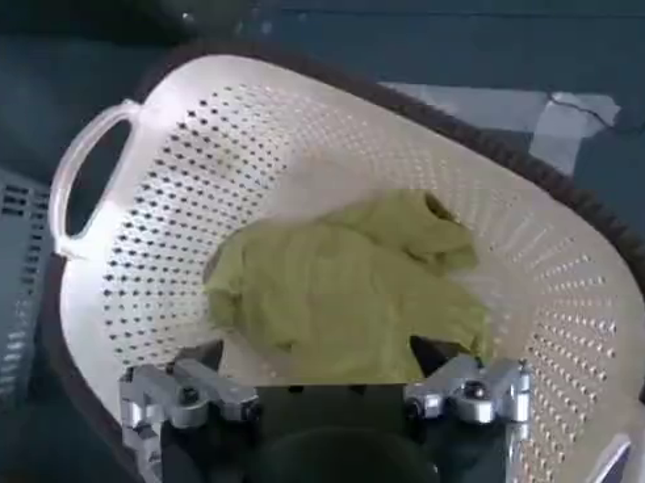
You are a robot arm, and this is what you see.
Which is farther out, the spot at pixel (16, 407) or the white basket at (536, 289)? The spot at pixel (16, 407).
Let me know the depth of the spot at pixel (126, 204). ~14.8 inches.
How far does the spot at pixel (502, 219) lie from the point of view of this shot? ~12.8 inches.
